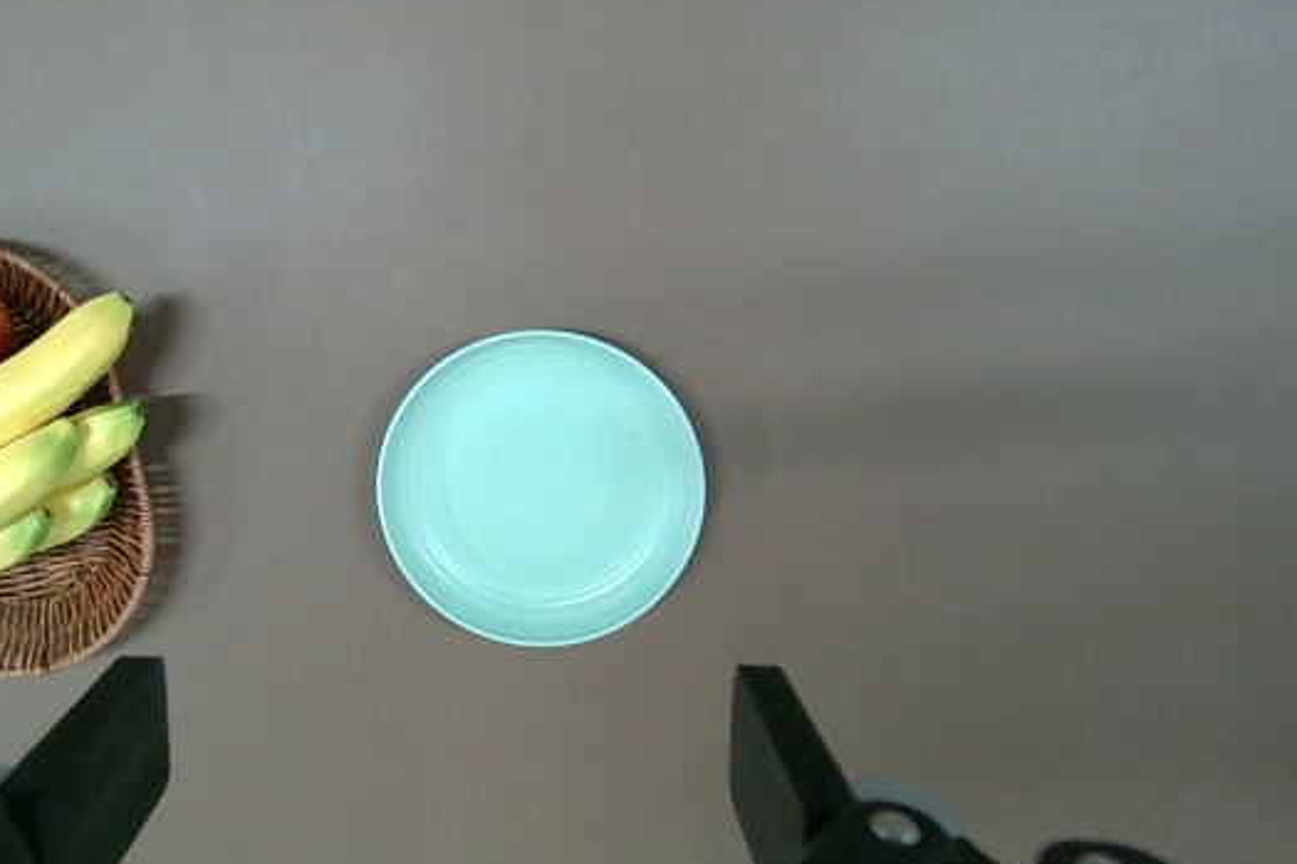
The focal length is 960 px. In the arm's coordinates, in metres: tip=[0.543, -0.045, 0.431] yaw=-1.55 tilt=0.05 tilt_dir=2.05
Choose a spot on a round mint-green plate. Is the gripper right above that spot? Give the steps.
Round mint-green plate: pixel (540, 459)
Spot straight below the gripper: (529, 380)
Gap right in the picture ≈ 0.006 m
Gap up in the picture ≈ -0.050 m
Picture right, in the arm's axes = (cos(yaw), sin(yaw)) = (cos(-1.55), sin(-1.55)) = (0.021, -1.000)
Picture up, in the arm's axes = (-sin(yaw), cos(yaw)) = (1.000, 0.021)
Move = gap right · picture right + gap up · picture up = 0.006 · (0.021, -1.000) + (-0.050) · (1.000, 0.021) = (-0.050, -0.007) m
Goal = tip + move = (0.543, -0.045) + (-0.050, -0.007) = (0.493, -0.052) m
Length of the move = √((-0.050)² + (-0.007)²) = 0.050 m
Lined up (within 0.02 m)? 0.050 ≥ 0.02, so no
